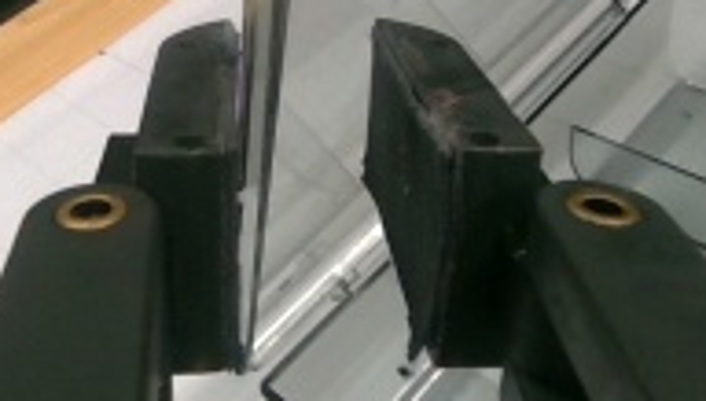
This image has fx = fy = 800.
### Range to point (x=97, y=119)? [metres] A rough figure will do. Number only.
0.30

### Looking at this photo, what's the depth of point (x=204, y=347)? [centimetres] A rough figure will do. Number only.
9

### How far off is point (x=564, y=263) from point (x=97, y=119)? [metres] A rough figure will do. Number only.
0.26

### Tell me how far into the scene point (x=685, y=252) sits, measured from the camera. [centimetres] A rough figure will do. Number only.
8

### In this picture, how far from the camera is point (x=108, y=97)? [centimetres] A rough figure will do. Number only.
31

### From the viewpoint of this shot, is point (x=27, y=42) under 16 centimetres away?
No.

